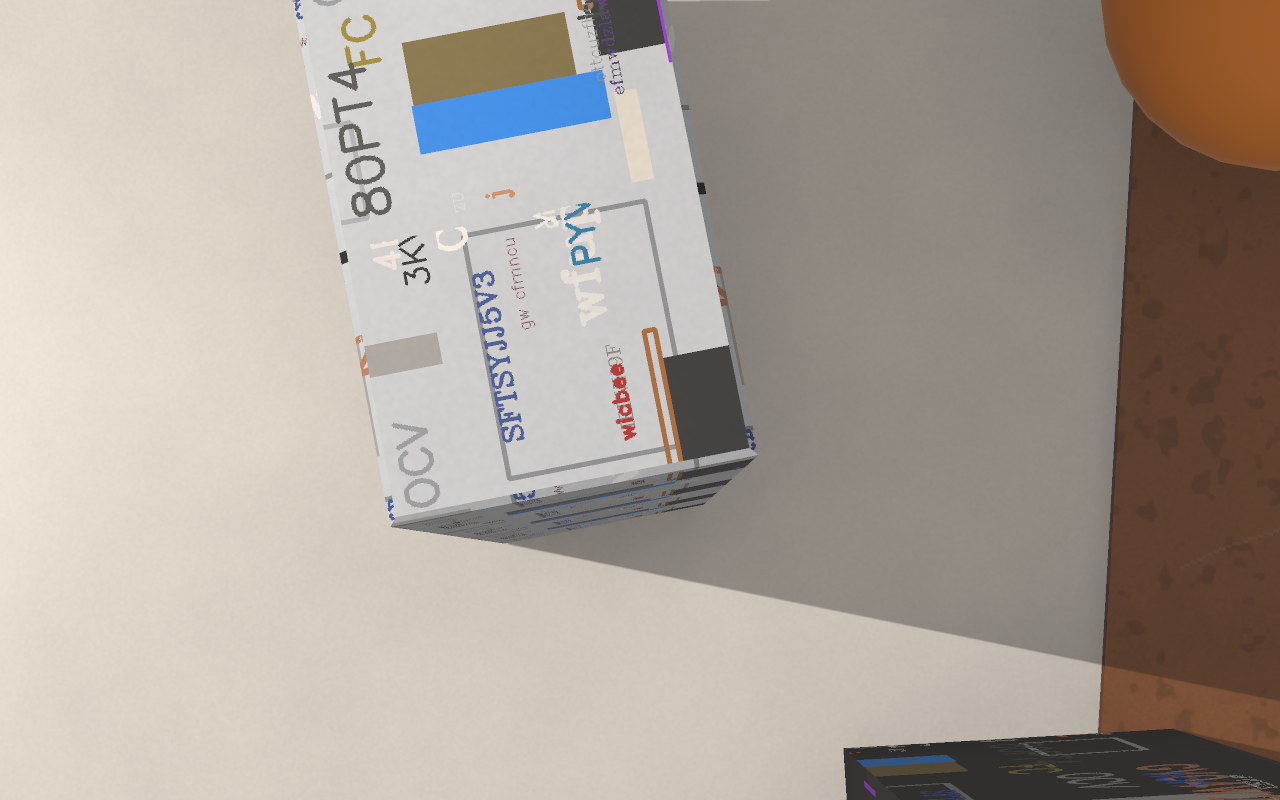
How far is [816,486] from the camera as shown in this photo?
0.375 m

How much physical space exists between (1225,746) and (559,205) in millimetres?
181

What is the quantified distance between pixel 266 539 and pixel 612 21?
192 mm

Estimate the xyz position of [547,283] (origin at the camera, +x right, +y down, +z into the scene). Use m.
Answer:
(-0.009, -0.011, 0.203)

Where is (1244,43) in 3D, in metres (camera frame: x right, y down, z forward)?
(0.096, -0.057, 0.328)

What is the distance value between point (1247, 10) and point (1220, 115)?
19mm

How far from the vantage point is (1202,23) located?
330 millimetres

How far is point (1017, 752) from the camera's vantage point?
34.2cm

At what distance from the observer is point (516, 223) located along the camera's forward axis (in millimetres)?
203

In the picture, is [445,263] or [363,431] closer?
[445,263]

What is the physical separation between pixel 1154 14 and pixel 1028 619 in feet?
0.359

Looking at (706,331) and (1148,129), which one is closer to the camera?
(706,331)

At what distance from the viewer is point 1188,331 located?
0.374 metres

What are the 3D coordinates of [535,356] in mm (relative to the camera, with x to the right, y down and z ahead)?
(-10, -4, 202)

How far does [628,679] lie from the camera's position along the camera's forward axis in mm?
372

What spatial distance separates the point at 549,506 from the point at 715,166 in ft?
0.525

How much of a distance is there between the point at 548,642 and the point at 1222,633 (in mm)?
121

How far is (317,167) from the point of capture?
379 mm

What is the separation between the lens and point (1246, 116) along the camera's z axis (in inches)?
13.21

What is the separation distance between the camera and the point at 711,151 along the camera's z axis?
379 millimetres
